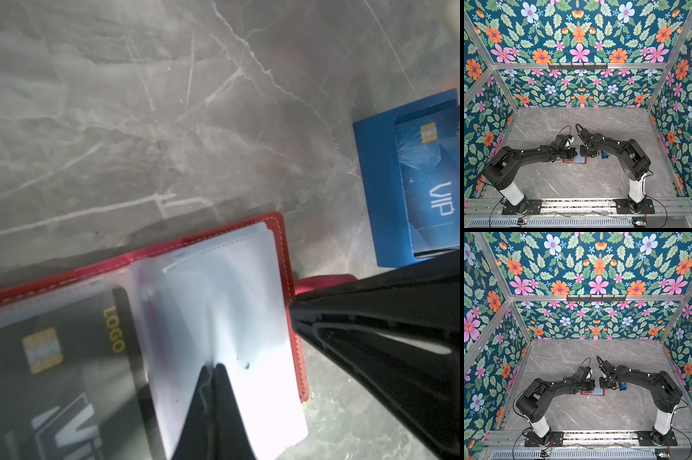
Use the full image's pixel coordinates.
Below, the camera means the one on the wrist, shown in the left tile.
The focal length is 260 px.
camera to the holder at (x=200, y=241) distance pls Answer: ~11.5 cm
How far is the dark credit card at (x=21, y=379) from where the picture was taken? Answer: ~7.4 cm
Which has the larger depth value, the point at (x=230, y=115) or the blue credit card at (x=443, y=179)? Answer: the blue credit card at (x=443, y=179)
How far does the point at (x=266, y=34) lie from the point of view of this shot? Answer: ~13.9 cm
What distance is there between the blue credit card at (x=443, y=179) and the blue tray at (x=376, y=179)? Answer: ~3.9 cm
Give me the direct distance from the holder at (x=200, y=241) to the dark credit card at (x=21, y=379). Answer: ~7.3 cm
